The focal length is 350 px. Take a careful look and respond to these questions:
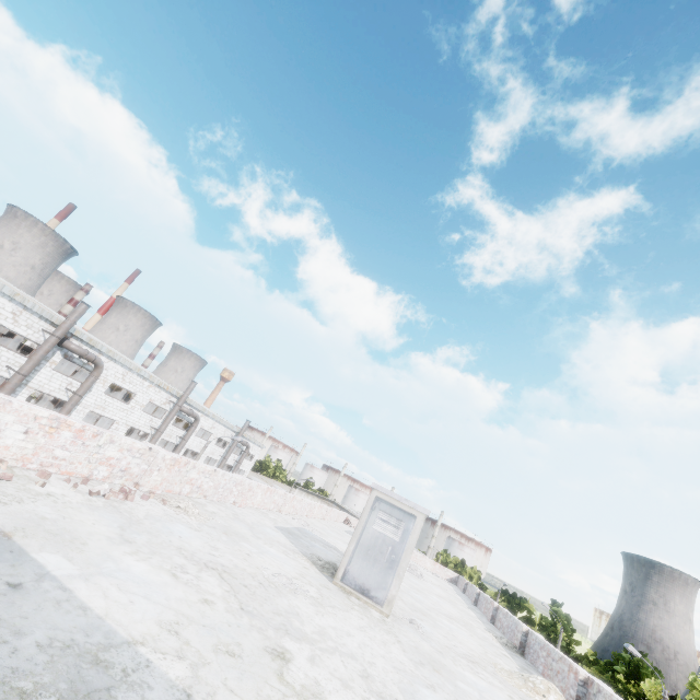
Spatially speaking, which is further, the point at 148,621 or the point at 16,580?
the point at 148,621

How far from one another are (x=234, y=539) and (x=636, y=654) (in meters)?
31.0

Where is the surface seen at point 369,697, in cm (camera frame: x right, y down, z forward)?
(21, 379, 382)

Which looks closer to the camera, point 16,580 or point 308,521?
point 16,580

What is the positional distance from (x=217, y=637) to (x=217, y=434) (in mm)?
42976

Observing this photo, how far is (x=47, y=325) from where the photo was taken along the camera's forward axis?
2227 cm

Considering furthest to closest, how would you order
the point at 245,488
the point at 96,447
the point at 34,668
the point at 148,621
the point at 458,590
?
the point at 458,590 > the point at 245,488 > the point at 96,447 > the point at 148,621 > the point at 34,668

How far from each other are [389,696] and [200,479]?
6575mm

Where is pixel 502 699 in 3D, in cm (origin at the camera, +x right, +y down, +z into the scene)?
(268, 613, 614)

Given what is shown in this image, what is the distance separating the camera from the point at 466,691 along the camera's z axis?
219 inches

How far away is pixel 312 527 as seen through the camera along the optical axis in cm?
1567

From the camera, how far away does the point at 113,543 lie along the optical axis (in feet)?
13.8

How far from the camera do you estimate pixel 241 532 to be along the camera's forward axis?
8055 millimetres

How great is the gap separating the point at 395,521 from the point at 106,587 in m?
6.22

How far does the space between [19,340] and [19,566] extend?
1819 inches

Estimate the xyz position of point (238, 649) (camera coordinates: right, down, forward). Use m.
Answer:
(-1.08, 2.92, 3.42)

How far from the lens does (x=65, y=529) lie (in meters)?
3.91

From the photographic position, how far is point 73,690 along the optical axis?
209 cm

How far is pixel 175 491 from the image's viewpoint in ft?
27.1

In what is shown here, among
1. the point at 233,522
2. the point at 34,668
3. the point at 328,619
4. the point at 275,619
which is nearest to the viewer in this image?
the point at 34,668

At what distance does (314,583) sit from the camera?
7.07m

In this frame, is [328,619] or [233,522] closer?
[328,619]

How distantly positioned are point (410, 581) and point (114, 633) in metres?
15.7
